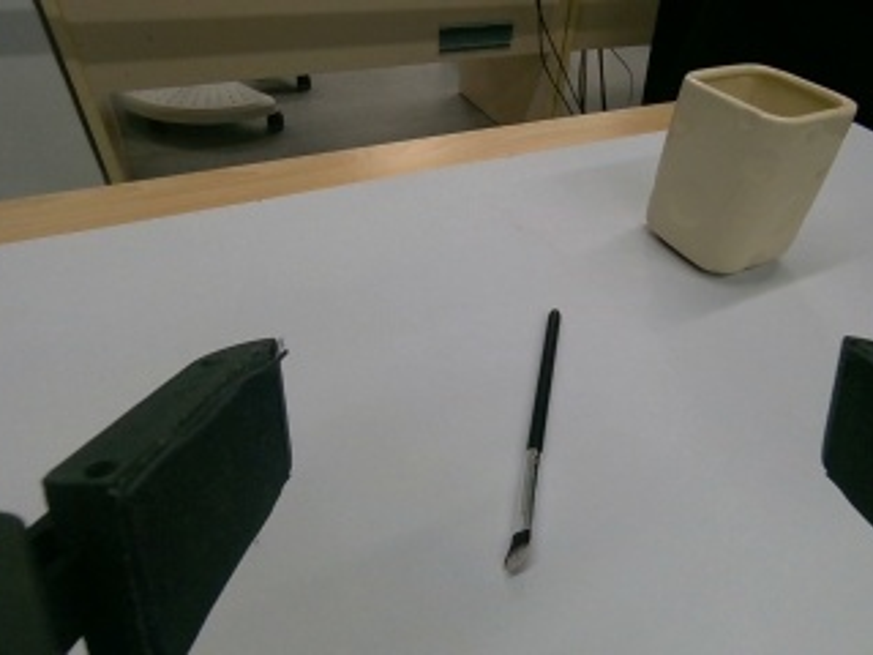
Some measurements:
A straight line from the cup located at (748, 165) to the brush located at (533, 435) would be 7.7 inches long.
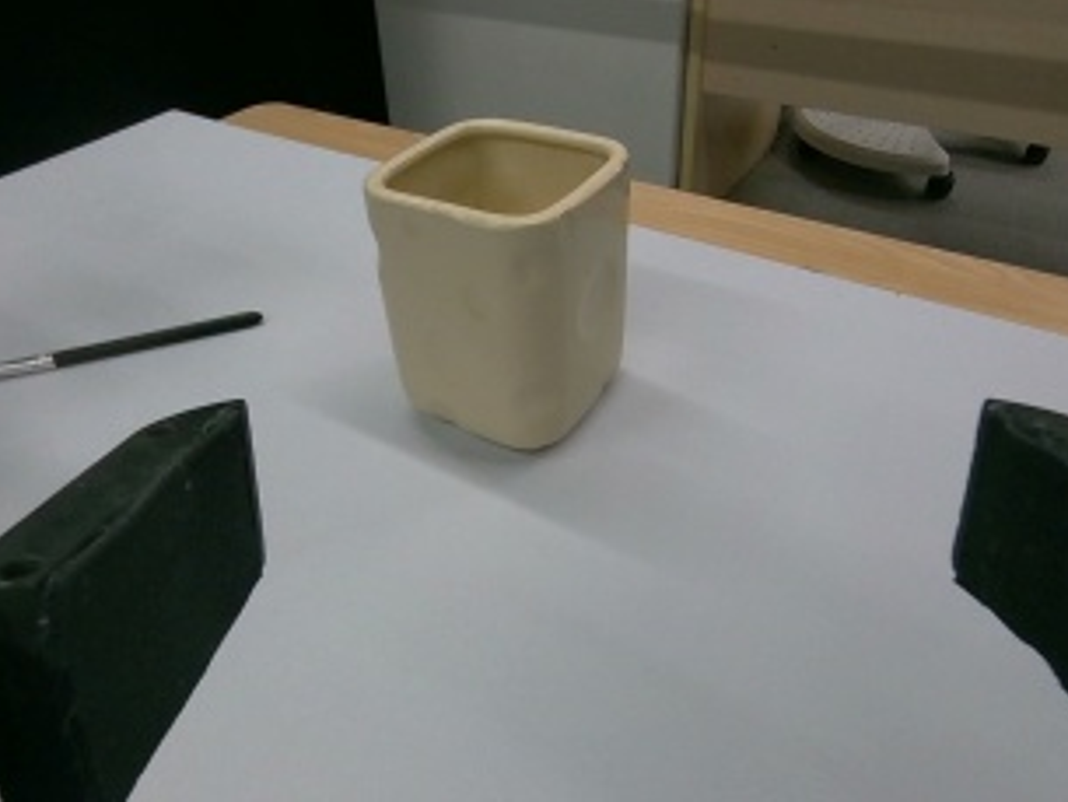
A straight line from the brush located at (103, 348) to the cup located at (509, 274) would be 9.6 inches long.
